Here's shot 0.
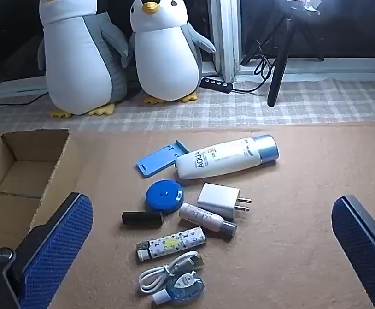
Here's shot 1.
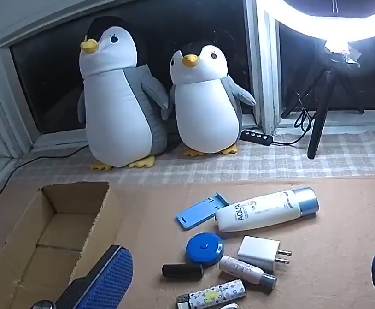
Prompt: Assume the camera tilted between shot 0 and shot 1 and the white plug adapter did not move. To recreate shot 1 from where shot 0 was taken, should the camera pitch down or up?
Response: up

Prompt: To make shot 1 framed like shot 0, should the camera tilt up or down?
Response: down

